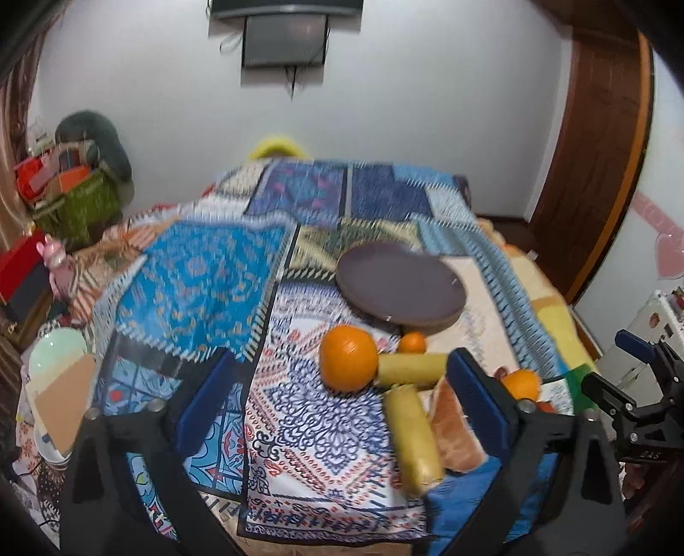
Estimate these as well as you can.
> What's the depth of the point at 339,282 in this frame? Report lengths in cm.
34 centimeters.
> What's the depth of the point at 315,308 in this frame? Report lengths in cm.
32 centimeters.
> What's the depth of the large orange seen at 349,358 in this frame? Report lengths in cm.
23 centimeters.
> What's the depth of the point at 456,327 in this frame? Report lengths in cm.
32 centimeters.
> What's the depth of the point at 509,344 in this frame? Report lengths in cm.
31 centimeters.
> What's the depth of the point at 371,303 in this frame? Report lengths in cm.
32 centimeters.
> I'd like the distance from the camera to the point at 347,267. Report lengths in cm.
38 centimeters.
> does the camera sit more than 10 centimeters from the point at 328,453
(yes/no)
Yes.
